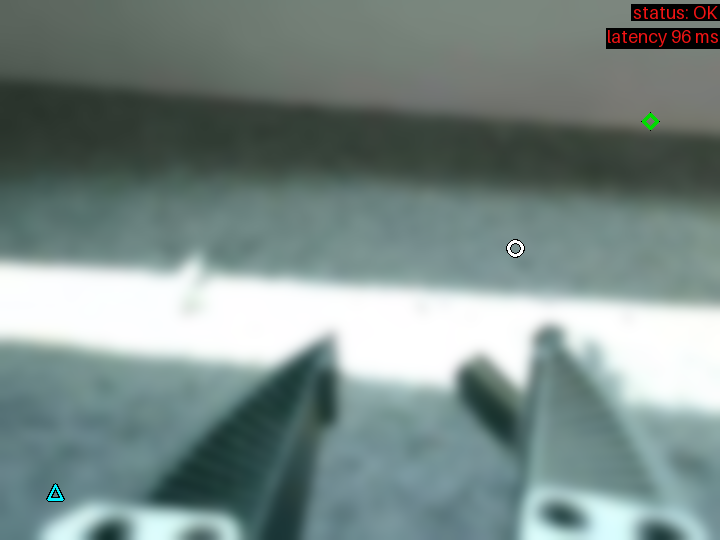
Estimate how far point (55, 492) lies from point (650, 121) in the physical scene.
48.2 cm

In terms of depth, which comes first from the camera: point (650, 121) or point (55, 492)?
point (55, 492)

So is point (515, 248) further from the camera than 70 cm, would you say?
no

